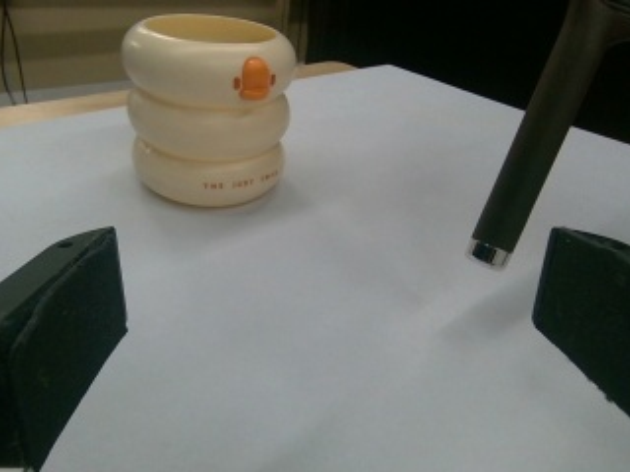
The estimated distance from the brush handle near (526, 148) to point (85, 339) is 18.4cm.
Comparing how far point (213, 44) and the brush handle near (526, 148) are from the camera, the nearer is the brush handle near (526, 148).
Seen from the camera, point (85, 339) lies at a depth of 7.4cm.
Taking depth into account, point (213, 44) and point (627, 319) are 21.3cm apart.
The photo places point (217, 299) at a depth of 21.1cm.
When point (91, 166) and point (627, 319) are compared by camera distance, the farther is point (91, 166).
